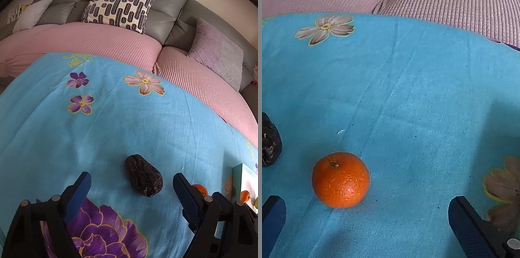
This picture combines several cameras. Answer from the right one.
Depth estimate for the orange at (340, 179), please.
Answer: It's 13.3 cm away.
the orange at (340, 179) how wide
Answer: Best guess: 3.8 cm.
